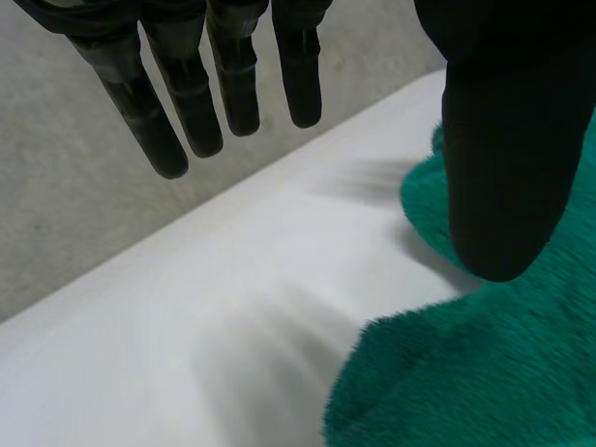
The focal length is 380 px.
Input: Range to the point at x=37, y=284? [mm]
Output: 591
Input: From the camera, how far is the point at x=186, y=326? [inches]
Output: 13.4
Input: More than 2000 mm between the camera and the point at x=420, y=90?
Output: no
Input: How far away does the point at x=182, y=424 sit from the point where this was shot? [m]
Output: 0.239
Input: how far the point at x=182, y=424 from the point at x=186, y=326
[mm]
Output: 110
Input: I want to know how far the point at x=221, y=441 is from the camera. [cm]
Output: 21.6
